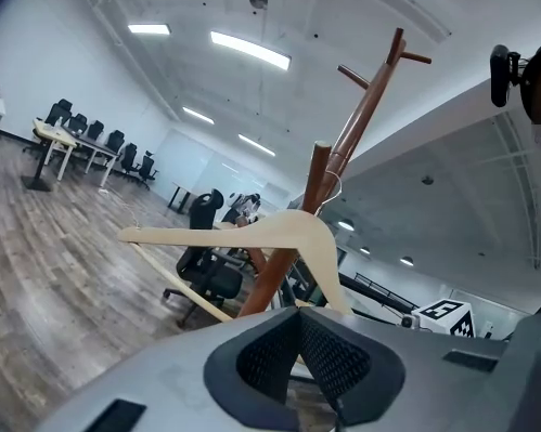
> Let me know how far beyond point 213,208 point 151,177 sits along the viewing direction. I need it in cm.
approximately 390 centimeters
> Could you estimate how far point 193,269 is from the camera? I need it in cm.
approximately 125 centimeters
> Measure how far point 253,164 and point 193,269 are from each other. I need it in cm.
approximately 477 centimeters
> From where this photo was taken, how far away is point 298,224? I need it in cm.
approximately 17 centimeters
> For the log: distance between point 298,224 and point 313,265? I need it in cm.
approximately 5 centimeters
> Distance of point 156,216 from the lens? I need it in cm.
approximately 336 centimeters
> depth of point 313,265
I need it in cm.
approximately 16 centimeters
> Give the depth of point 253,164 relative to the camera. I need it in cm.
approximately 549 centimeters
